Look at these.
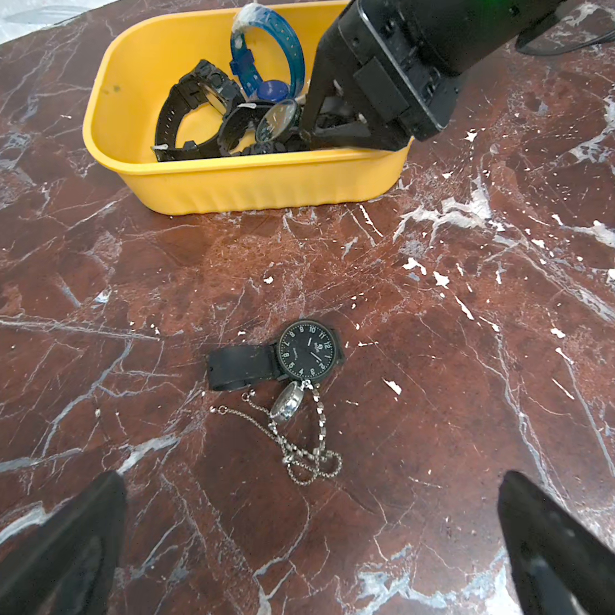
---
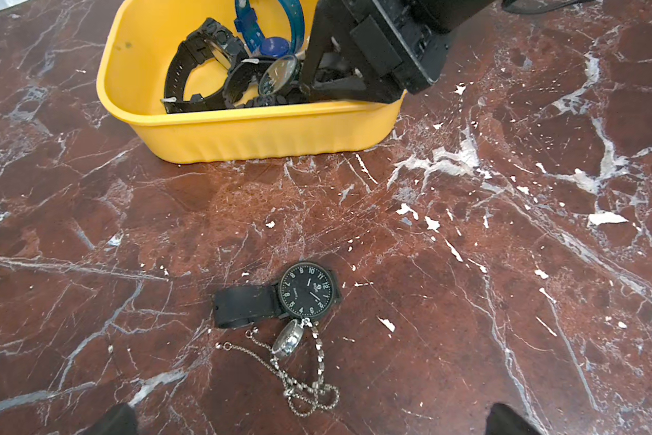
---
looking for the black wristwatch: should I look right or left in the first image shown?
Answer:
left
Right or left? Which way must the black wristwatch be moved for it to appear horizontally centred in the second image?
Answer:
right
